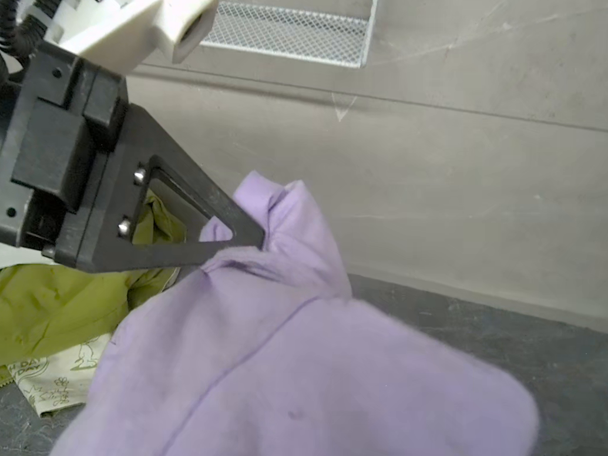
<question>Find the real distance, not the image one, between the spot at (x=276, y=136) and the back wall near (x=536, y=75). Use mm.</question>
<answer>About 285 mm.</answer>
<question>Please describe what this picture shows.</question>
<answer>A black robotic gripper holds a piece of lavender fabric in front of a grey wall, with olive-green fabric and a pale printed material lying to the left.</answer>
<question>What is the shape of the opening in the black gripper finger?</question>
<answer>The opening is roughly triangular.</answer>
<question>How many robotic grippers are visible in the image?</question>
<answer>One robotic gripper is visible.</answer>
